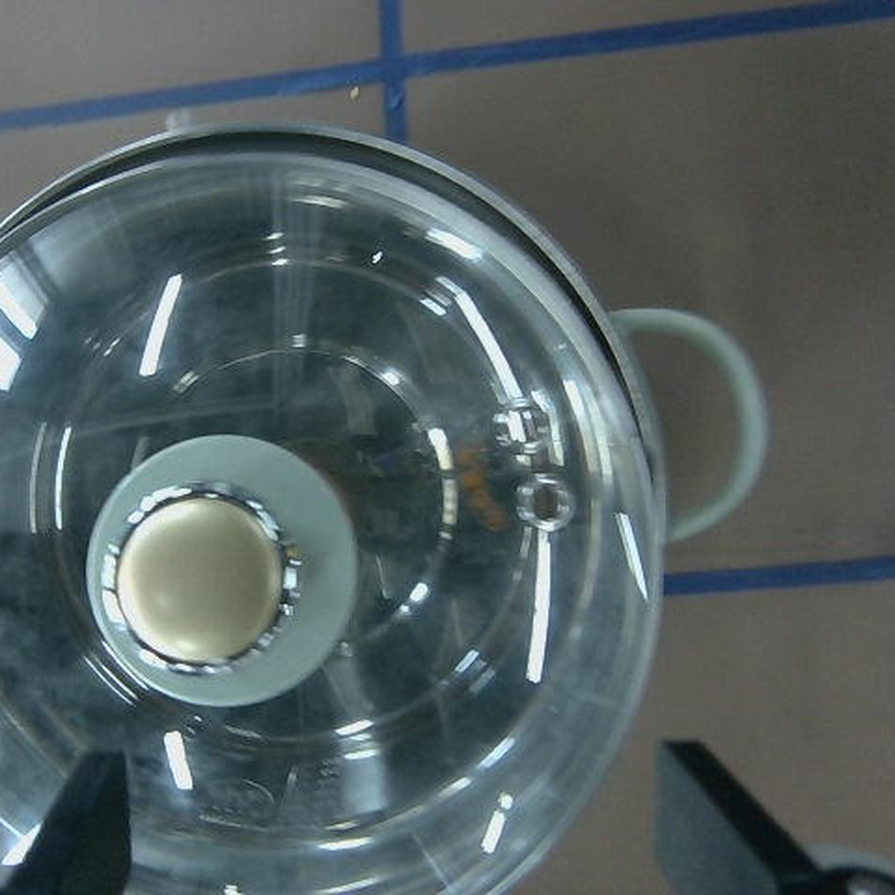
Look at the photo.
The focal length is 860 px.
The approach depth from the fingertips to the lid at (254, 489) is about forty-two millimetres.
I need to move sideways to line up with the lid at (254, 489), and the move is twenty-seven millimetres left.
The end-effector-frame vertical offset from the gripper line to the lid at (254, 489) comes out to forty-five millimetres up.
